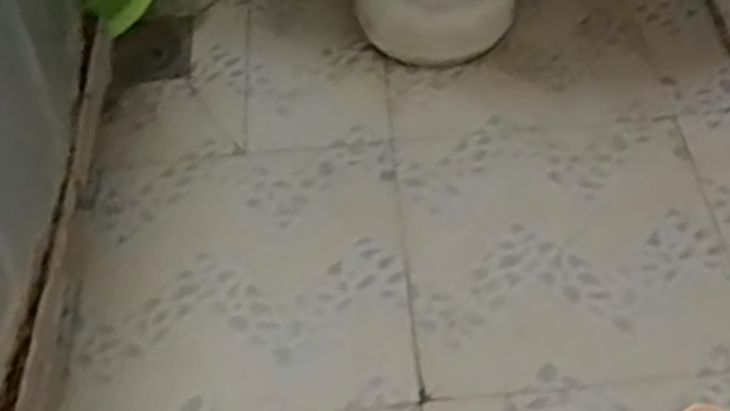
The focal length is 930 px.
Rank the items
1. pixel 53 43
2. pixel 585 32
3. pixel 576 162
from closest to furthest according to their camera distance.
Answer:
pixel 53 43
pixel 576 162
pixel 585 32

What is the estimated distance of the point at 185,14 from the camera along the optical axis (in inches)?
43.63

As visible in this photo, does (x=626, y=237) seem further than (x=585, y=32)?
No

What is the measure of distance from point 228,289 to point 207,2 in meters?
0.415

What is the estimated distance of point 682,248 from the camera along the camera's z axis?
854 millimetres

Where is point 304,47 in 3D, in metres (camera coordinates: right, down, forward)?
(-0.067, -0.177, 1.045)

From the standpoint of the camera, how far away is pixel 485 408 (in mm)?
766

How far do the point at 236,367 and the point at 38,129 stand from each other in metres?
0.256

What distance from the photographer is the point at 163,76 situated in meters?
1.055

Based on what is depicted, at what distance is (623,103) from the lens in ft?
3.179

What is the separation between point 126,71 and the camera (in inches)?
40.88

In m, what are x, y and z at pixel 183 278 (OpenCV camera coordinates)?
(-0.167, 0.067, 0.880)

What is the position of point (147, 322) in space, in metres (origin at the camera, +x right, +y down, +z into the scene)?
(-0.191, 0.103, 0.845)

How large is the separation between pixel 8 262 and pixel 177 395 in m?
0.180

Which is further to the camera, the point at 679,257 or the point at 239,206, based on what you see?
the point at 239,206

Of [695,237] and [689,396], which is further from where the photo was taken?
[695,237]

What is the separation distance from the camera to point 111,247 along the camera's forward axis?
0.898 meters

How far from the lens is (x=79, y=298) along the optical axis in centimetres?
86.1

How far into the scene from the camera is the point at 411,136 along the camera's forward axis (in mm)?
968

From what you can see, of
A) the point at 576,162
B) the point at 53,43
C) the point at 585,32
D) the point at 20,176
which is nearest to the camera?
the point at 20,176

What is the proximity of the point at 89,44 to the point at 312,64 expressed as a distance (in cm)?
23.2

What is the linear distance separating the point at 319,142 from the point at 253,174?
77 mm

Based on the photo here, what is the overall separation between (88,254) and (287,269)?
0.187 metres
